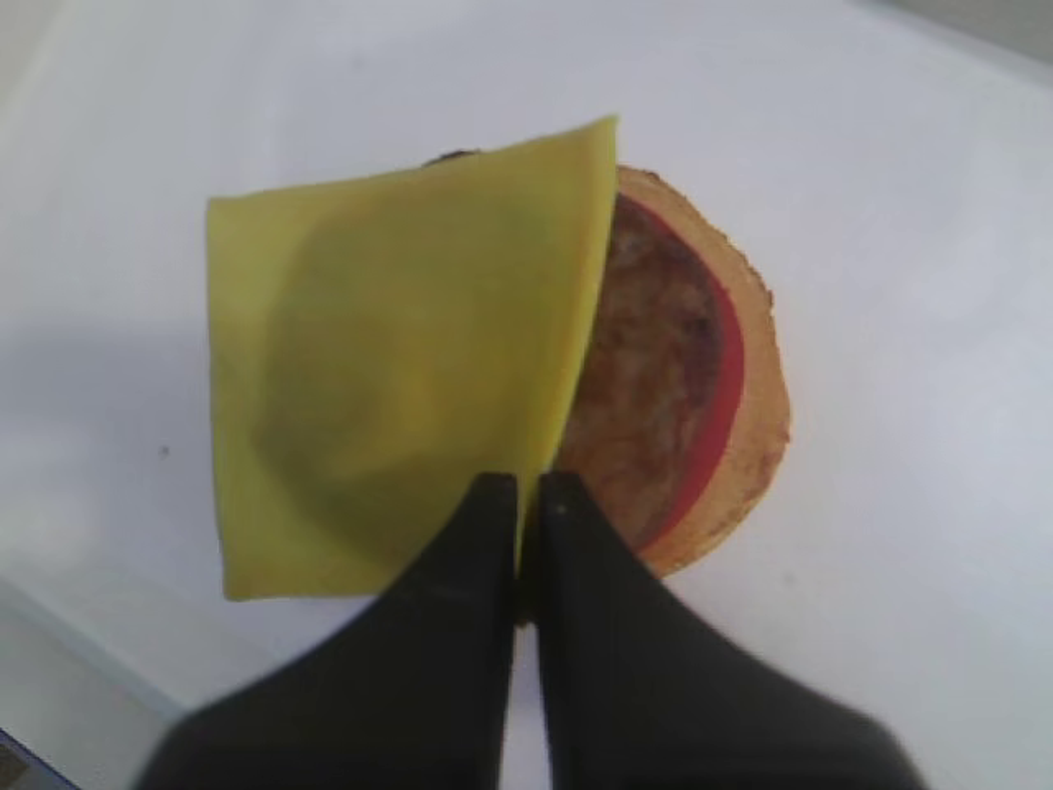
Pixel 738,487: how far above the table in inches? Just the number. 0.7
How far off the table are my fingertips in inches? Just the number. 2.7
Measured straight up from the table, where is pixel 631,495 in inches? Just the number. 1.6
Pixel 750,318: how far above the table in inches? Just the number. 0.8
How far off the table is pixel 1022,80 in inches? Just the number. 0.0
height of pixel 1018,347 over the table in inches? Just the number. 0.0
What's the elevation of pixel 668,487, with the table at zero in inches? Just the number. 1.6
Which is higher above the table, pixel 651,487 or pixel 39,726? pixel 651,487
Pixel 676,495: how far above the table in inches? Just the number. 1.5
